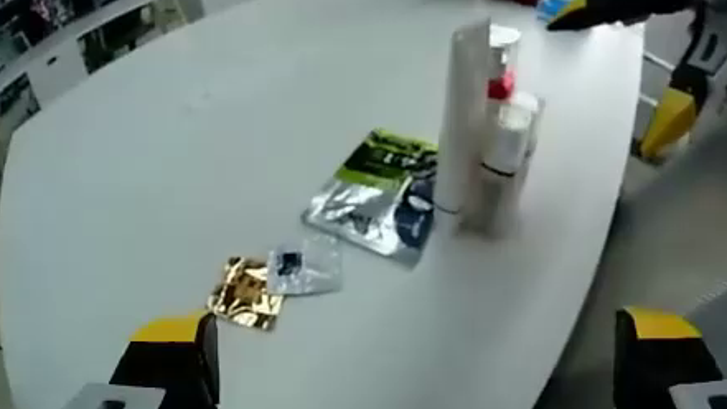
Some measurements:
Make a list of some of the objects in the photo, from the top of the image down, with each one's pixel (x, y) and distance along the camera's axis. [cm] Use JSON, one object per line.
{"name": "white bottle", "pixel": [469, 66], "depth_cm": 19.9}
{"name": "white bottle", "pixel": [500, 177], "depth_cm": 25.3}
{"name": "clear plastic packet", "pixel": [312, 266], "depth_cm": 27.9}
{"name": "gold foil packet", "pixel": [243, 299], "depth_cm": 25.2}

